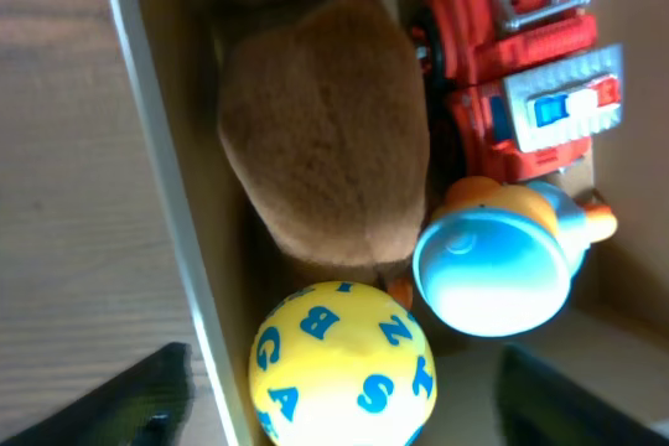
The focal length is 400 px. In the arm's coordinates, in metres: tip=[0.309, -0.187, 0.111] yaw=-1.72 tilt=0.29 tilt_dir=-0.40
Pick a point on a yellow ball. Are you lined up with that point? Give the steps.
Yellow ball: at (342, 366)
Where the gripper would land: (326, 315)
Error right in the picture ≈ 0.005 m
Error up in the picture ≈ -0.011 m
Picture right, in the arm's axes = (cos(yaw), sin(yaw)) = (cos(-1.72), sin(-1.72)) = (-0.149, -0.989)
Picture up, in the arm's axes = (-sin(yaw), cos(yaw)) = (0.989, -0.149)
Move = error right × picture right + error up × picture up = 0.005 × (-0.149, -0.989) + (-0.011) × (0.989, -0.149) = (-0.012, -0.003) m
Target = tip + move = (0.309, -0.187) + (-0.012, -0.003) = (0.297, -0.190) m
Length of the move = √((-0.012)² + (-0.003)²) = 0.012 m
Lined up (within 0.02 m)? 0.012 < 0.02, so yes
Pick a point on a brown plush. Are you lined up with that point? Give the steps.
Brown plush: at (326, 138)
Where the gripper would land: (326, 315)
Error right in the picture ≈ 0.000 m
Error up in the picture ≈ 0.054 m
Picture right, in the arm's axes = (cos(yaw), sin(yaw)) = (cos(-1.72), sin(-1.72)) = (-0.149, -0.989)
Picture up, in the arm's axes = (-sin(yaw), cos(yaw)) = (0.989, -0.149)
Move = error right × picture right + error up × picture up = 0.000 × (-0.149, -0.989) + 0.054 × (0.989, -0.149) = (0.053, -0.008) m
Target = tip + move = (0.309, -0.187) + (0.053, -0.008) = (0.362, -0.195) m
Length of the move = √(0.053² + (-0.008)²) = 0.054 m
Lined up (within 0.02 m)? 0.054 ≥ 0.02, so no
